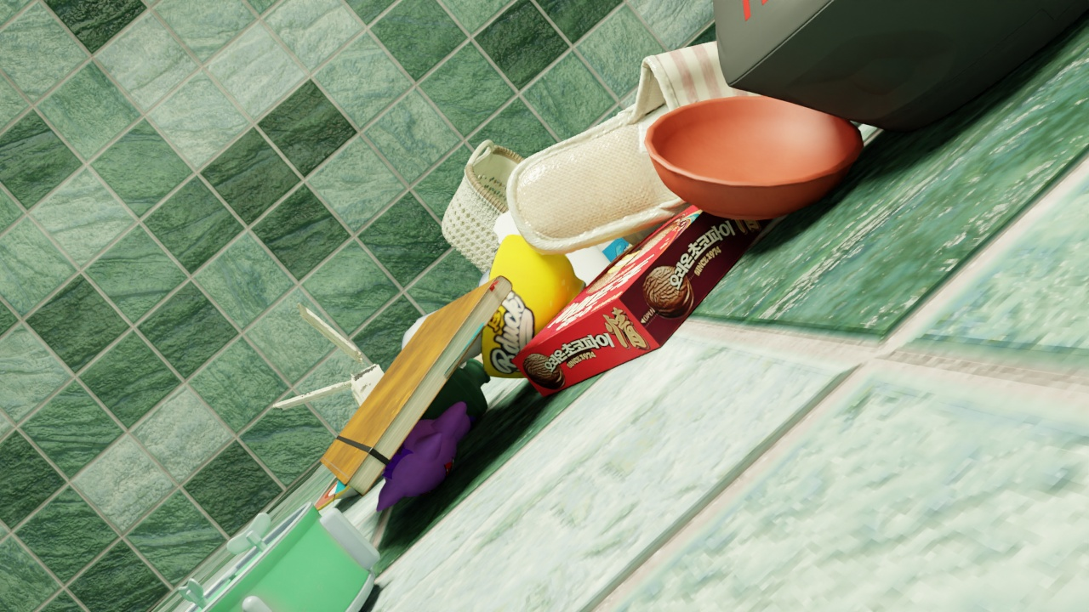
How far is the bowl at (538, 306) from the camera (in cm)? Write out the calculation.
Opposite edges: (548, 255), (494, 377)
Real size ≈ 10.8 cm
Size in pixels = √((548 - 494)² + (377 - 255)²) = 133 px
Focal length ≈ 780 px
Depth = focal length · real size / size in pixels = 780 · 10.8 / 133 = 63.3 cm
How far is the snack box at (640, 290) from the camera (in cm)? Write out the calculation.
Opposite edges: (541, 394), (725, 219)
Real size ≈ 17.1 cm
Size in pixels = √((725 - 541)² + (394 - 219)²) = 254 px
Depth = focal length · real size / size in pixels = 780 · 17.1 / 254 = 52.5 cm
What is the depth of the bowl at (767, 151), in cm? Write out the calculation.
Opposite edges: (645, 147), (863, 147)
Real size ≈ 12.8 cm
Size in pixels = 863 - 645 = 218 px
Depth = focal length · real size / size in pixels = 780 · 12.8 / 218 = 45.8 cm
